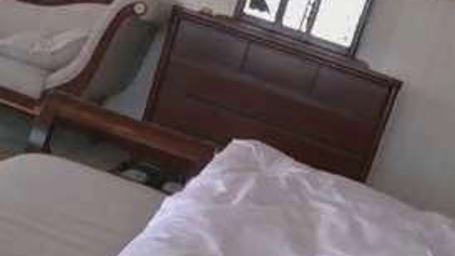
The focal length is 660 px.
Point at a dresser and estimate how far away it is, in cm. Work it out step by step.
Pixel: (234, 80)
Edge pixels: (159, 59), (381, 135)
Apparent size = sqrt((381 - 159)^2 + (135 - 59)^2) = 235 px
Physical size: about 110.2 cm
Depth = focal length * physical size / apparent size = 660 * 110.2 / 235 = 309.5 cm
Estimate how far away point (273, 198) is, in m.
1.238
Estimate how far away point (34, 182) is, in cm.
142.9
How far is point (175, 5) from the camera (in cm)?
306.2
